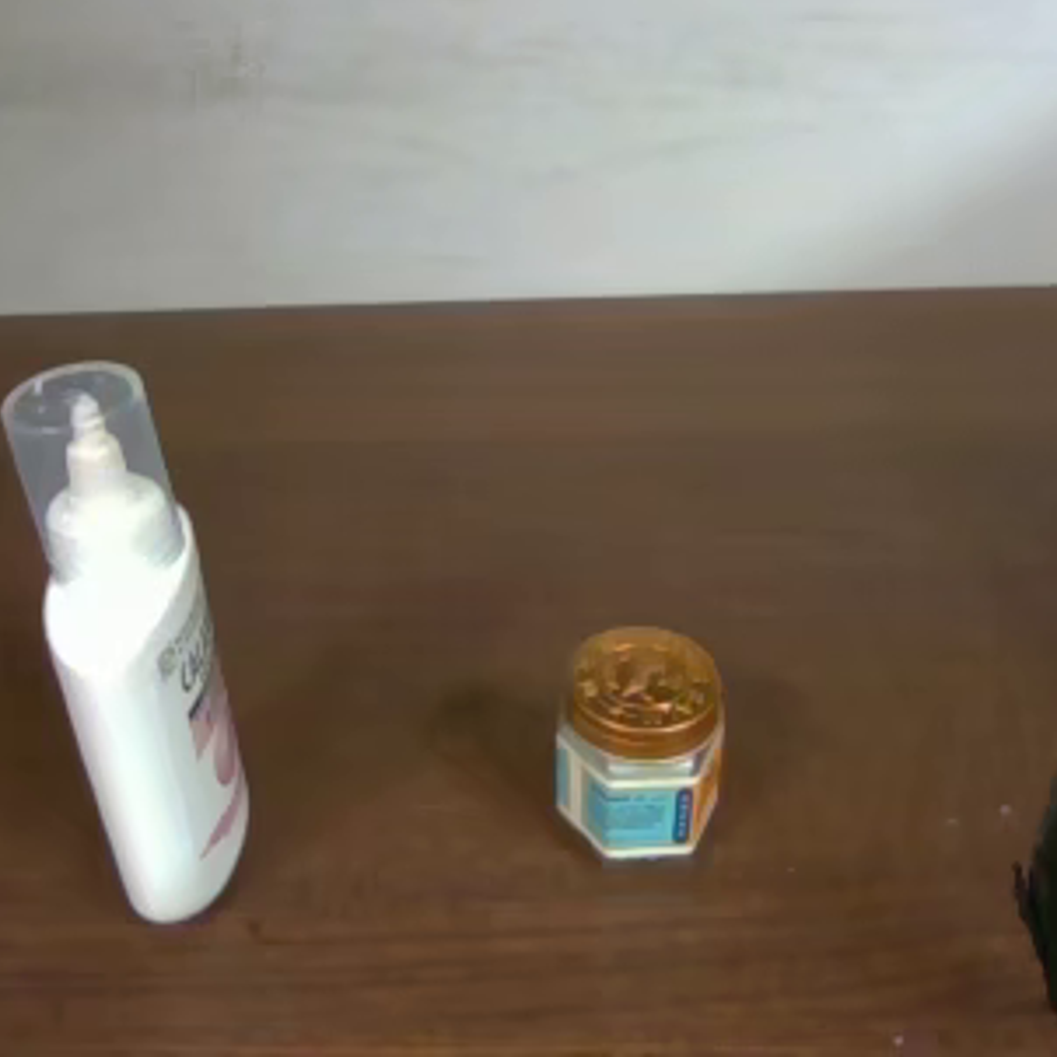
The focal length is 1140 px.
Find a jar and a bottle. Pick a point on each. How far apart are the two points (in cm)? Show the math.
Jar: pixel (642, 712), depth: about 28.1 cm
Bottle: pixel (127, 614), depth: about 24.0 cm
Difference across the image: about 11.8 cm
Depth difference = 28.1 - 24.0 = 4.1 cm
Straight-line distance = sqrt(difference across the image^2 + depth difference^2) = sqrt(11.8^2 + 4.1^2) = 12.5 cm
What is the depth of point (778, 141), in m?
0.581
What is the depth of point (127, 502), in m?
0.239
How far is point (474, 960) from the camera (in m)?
0.277
